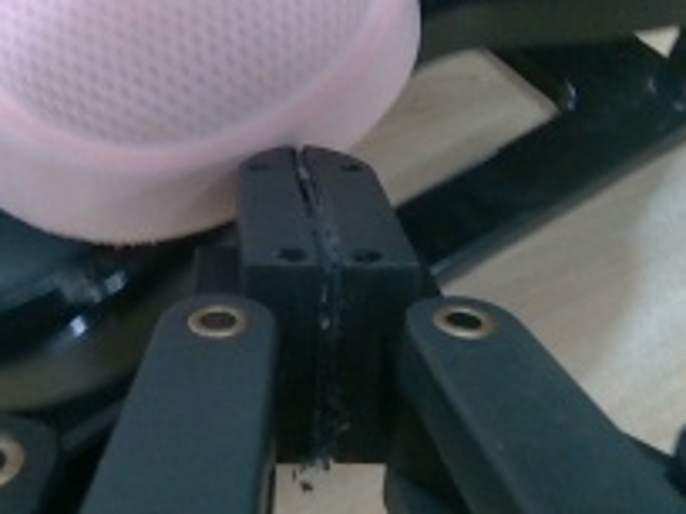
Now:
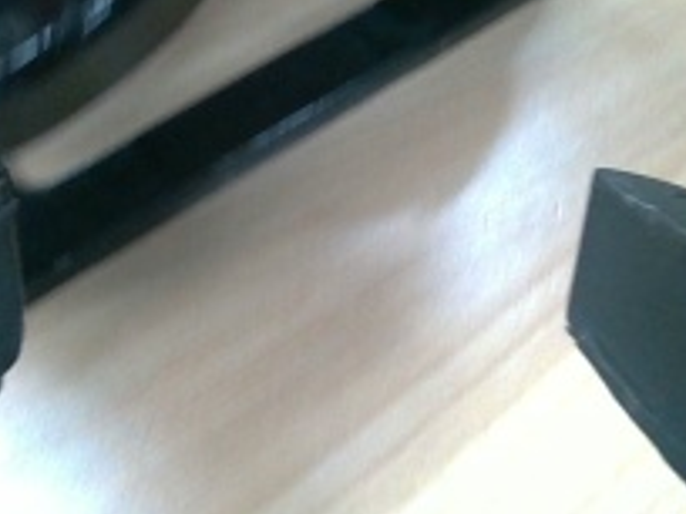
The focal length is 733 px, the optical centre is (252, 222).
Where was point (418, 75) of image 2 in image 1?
[531, 241]
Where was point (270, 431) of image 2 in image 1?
out of view
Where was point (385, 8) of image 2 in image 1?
[493, 167]
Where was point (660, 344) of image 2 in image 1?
on the gripper
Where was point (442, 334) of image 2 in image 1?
out of view
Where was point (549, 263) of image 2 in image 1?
out of view
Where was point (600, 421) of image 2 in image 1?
out of view
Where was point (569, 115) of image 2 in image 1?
out of view
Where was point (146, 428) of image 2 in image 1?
out of view
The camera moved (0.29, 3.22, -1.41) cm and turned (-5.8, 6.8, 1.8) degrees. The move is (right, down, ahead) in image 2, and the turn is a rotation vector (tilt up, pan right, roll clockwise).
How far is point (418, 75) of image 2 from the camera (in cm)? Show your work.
Same point in image 1: (531, 241)
Lens distortion: small
Without the rotation = (531, 241) rotated by (5.8, -6.8, -1.8) degrees = (435, 160)
Disparity in y = 160 − 75 = 85 px
Pixels from centre = 160 − 222 = -62 px
Depth = (focal length × move down − pixels from centre × move ahead) ÷ disparity = (733 × 3.22 − (-62) × (-1.41)) ÷ 85 = (2360.26 − 87.42) ÷ 85 = 2272.84 ÷ 85 = 26.7 cm
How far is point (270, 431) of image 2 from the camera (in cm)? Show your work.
Same point in image 1: out of view, so can't triangulate
Depth ≈ 20.4 cm
